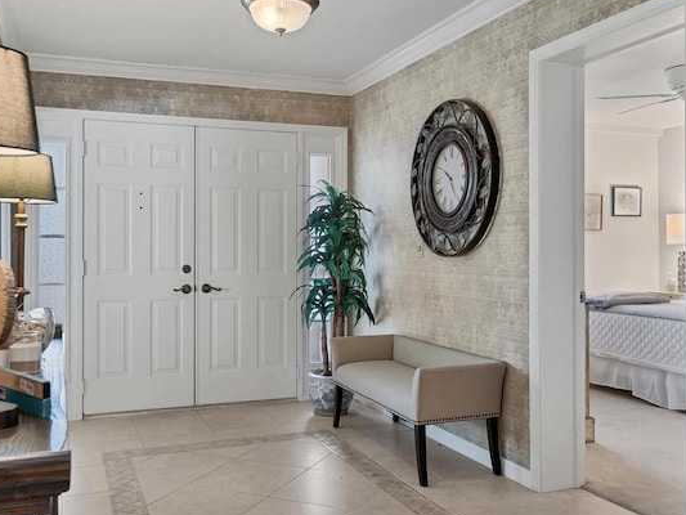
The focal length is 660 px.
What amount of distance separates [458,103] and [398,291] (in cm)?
153

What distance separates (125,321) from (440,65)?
3.02 metres

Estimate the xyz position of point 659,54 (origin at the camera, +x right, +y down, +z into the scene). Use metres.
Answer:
(2.31, -1.48, 4.90)

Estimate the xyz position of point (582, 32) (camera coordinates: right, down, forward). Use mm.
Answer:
(1126, -1057, 3154)

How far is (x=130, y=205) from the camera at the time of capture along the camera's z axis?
5124 mm

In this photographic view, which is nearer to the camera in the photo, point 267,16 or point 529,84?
point 267,16

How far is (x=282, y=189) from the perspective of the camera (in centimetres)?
556

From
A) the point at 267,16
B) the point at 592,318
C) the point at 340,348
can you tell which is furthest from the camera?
the point at 592,318

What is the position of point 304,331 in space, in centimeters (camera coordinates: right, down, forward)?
(-33, 63, 564)

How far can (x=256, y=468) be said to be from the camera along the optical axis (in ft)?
12.6

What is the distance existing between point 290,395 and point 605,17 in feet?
12.4

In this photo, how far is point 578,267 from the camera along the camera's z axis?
3580mm

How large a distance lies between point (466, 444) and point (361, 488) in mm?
886

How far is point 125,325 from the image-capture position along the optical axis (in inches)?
202

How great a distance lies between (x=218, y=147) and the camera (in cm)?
536

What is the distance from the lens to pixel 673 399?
5.25 m

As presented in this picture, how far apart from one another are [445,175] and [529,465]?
5.93 feet

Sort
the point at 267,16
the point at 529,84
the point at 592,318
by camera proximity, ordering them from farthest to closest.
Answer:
the point at 592,318
the point at 529,84
the point at 267,16

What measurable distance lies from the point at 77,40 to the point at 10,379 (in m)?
3.60

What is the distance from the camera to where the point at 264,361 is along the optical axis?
18.1 ft

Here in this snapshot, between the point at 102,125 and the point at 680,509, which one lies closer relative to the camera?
the point at 680,509

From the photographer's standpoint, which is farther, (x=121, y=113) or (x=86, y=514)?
(x=121, y=113)

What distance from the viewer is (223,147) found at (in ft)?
17.6
